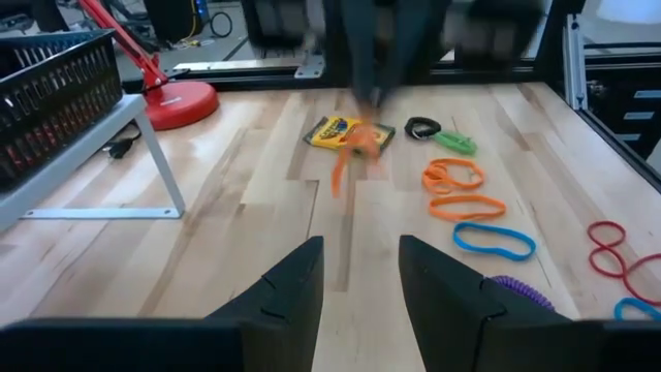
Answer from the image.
### From the tips of the fingers, how far forward along the approach axis is the yellow crayon box at <347, 131>? [centimetres] Reply in plain English.
37.6 centimetres forward.

